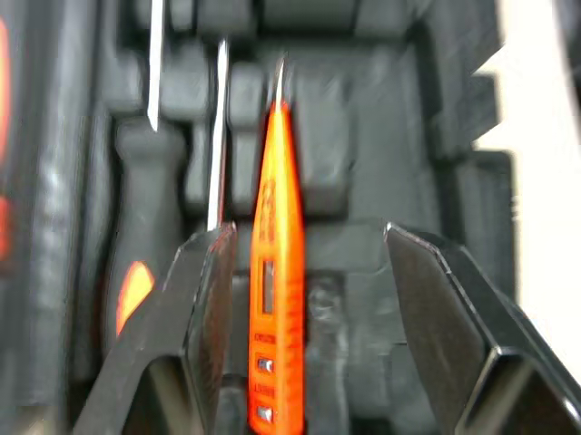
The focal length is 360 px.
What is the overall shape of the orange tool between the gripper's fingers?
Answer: long, narrow and tapered
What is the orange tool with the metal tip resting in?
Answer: a black tool case
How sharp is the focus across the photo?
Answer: The orange tool in the middle is fairly clear, but the left and right edges are blurry.
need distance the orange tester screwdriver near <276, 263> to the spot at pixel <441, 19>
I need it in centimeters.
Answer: 10.4 cm.
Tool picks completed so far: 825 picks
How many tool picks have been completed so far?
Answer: 825 picks
